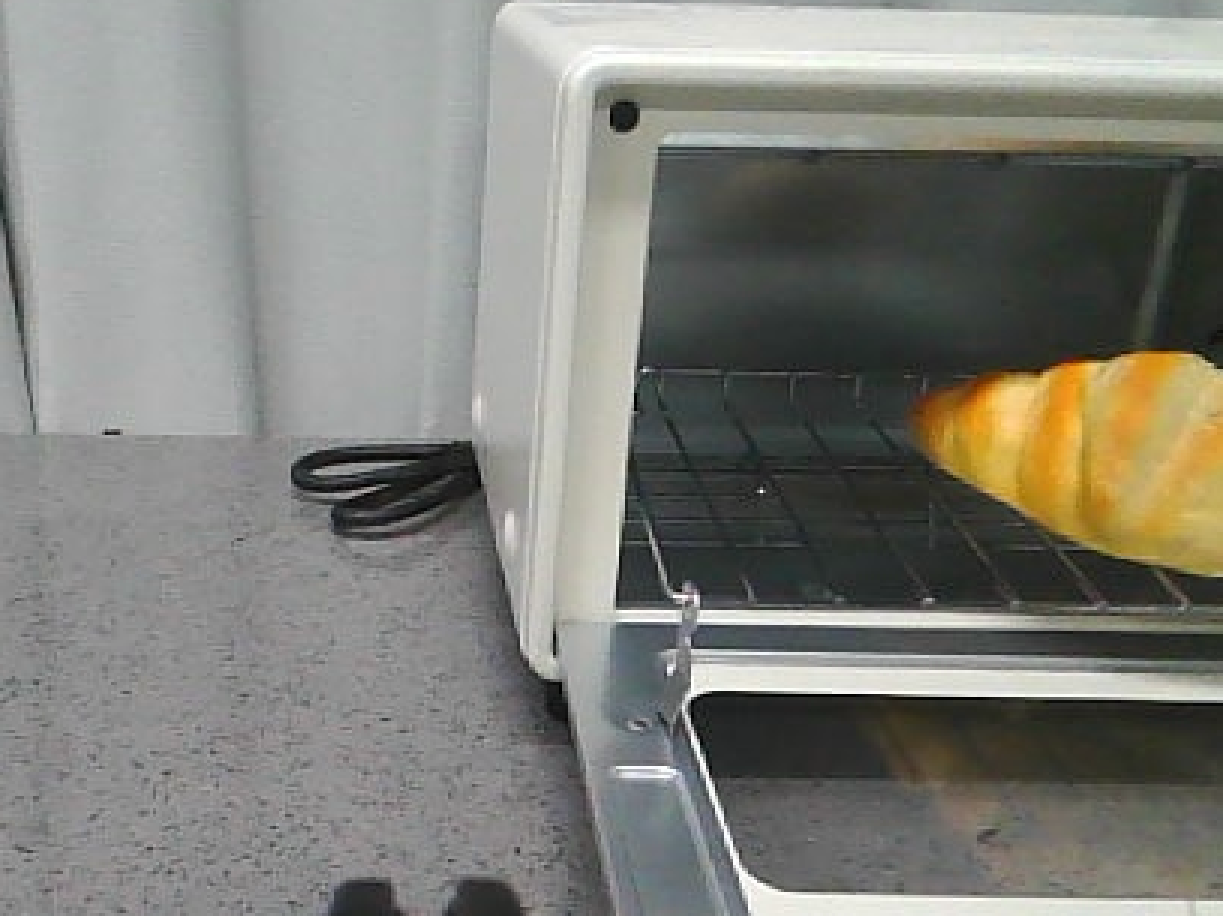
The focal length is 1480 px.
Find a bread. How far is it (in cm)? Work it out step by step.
Position in the image: (1161, 461)
Endpoints: (1141, 560), (1166, 351)
Apparent size = √((1166 − 1141)² + (560 − 351)²) = 210 px
True size ≈ 6.0 cm
Depth = focal length × true size / apparent size = 1480 × 6.0 / 210 = 42.3 cm
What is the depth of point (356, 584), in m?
0.569
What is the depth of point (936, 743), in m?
0.466
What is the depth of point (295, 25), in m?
0.643
